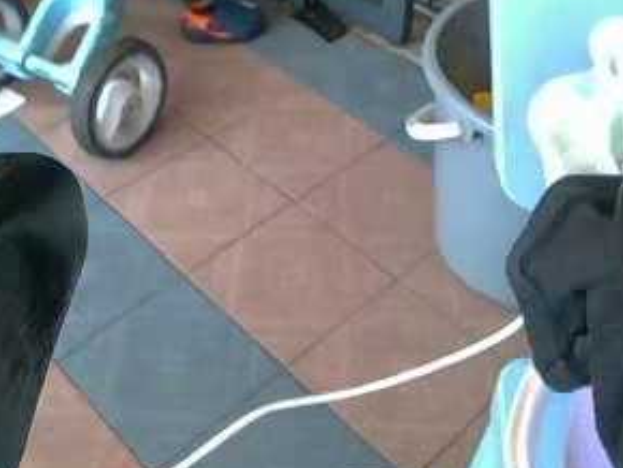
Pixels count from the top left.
Q: How much distance separates the camera from the surface at x=56, y=11, in feet?
A: around 4.3 feet
Q: How much distance separates the camera from the surface at x=220, y=41, in feet?
A: around 4.7 feet
Q: How much distance separates the camera from the surface at x=140, y=125, in feet?
A: around 4.2 feet
Q: How much distance separates the camera from the surface at x=540, y=454, in feet?
A: around 1.4 feet
Q: How much distance separates the camera from the surface at x=97, y=393, in feet?
A: around 3.4 feet
Q: How much distance separates the camera from the surface at x=568, y=54, in feet?
A: around 1.6 feet
